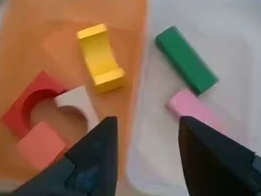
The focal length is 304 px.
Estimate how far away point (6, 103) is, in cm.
30.2
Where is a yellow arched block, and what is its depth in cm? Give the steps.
Position in the image: (100, 57)
Endpoints: (88, 28), (113, 89)
Size in pixels = sqrt((113 - 88)^2 + (89 - 28)^2) = 66 px
True size ≈ 6.6 cm
Distance from the camera = focal length * true size / size in pixels = 304 * 6.6 / 66 = 30.4 cm
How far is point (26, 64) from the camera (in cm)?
32.8
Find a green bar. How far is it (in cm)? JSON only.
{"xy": [185, 60], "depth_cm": 31.8}
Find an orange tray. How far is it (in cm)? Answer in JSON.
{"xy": [2, 94], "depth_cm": 29.3}
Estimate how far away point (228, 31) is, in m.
0.346
